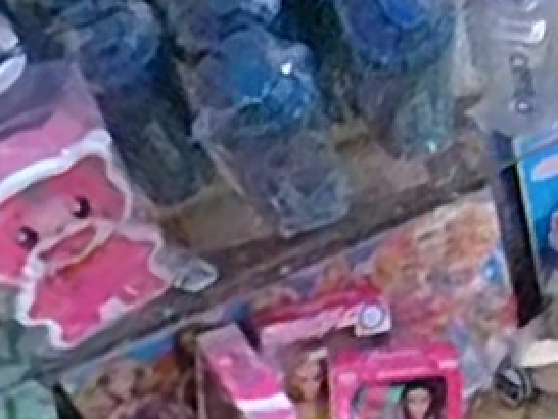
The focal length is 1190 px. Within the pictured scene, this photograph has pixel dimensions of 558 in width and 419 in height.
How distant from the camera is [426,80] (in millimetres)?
950

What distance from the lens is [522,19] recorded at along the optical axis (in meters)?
0.940

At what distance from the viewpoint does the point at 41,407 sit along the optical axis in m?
1.284

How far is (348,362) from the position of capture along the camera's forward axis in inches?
50.59

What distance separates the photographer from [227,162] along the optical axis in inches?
36.99

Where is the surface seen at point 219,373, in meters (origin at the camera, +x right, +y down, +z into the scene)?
(-0.055, 0.165, 1.273)

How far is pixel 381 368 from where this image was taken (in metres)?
1.281

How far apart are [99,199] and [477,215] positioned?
51.9 centimetres

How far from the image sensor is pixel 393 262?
4.355ft

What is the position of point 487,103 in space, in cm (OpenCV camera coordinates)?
(19.3, -9.8, 110.4)

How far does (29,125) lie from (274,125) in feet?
0.573

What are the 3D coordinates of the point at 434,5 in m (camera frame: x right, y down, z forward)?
(0.113, -0.150, 0.869)

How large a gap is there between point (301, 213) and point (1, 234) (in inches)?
8.99

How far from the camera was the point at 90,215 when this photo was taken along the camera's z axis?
37.09 inches

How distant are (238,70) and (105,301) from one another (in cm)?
23.9

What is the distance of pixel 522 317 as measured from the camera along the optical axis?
4.725ft
